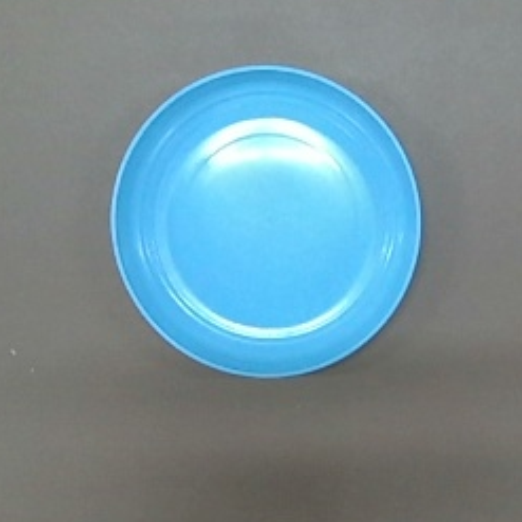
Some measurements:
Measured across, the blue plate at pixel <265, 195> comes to 0.196 meters.
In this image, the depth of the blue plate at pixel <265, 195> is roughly 0.535 meters.
